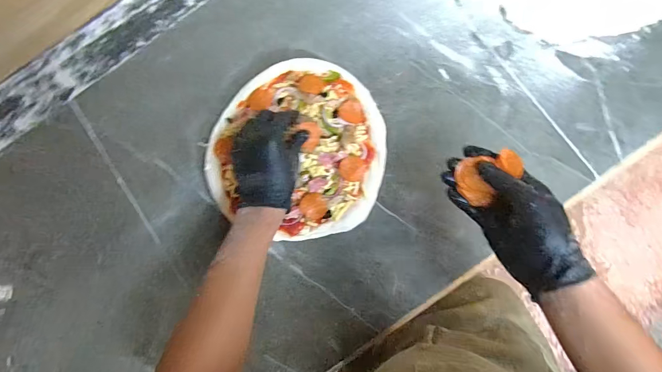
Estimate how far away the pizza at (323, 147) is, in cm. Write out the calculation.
Edges: (294, 58), (294, 242)
Actual size: about 28.5 cm
Size in pixels = 242 - 58 = 184 px
Focal length: about 370 px
Depth = focal length * actual size / size in pixels = 370 * 28.5 / 184 = 57.3 cm
